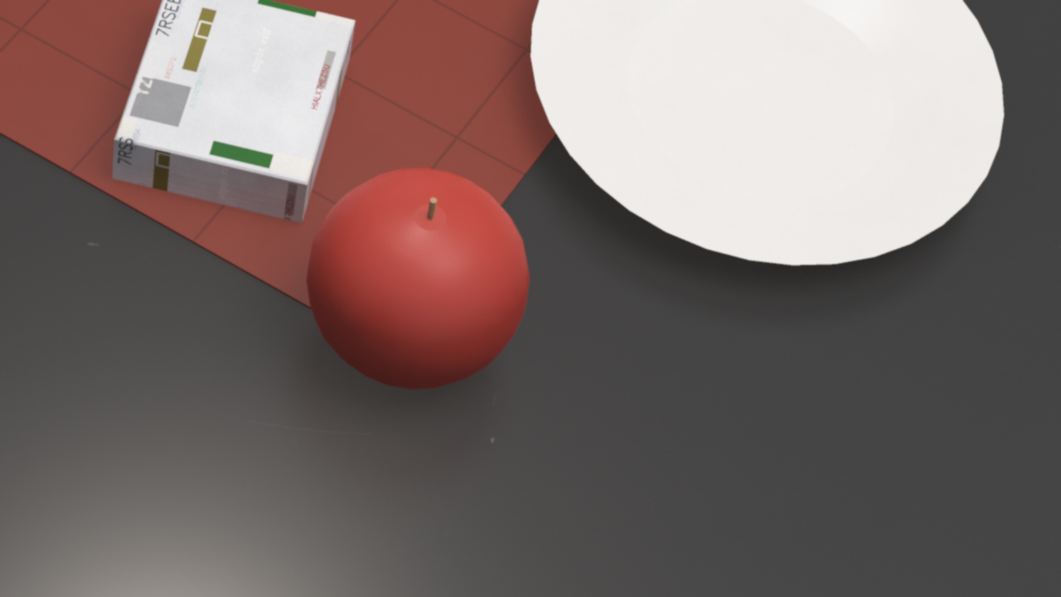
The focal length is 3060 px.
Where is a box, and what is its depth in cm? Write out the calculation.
Pixel: (234, 103)
Opposite edges: (136, 76), (330, 122)
Size in the image = √((330 - 136)² + (122 - 76)²) = 199 px
Real size ≈ 7.7 cm
Depth = focal length · real size / size in the image = 3060 · 7.7 / 199 = 118.4 cm
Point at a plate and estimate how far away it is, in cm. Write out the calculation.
Pixel: (775, 117)
Opposite edges: (556, 132), (1000, 132)
Size in the image = 1000 - 556 = 444 px
Real size ≈ 18.2 cm
Depth = focal length · real size / size in the image = 3060 · 18.2 / 444 = 125.4 cm
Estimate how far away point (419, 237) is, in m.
1.090
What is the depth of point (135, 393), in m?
1.125
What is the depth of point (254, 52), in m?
1.191
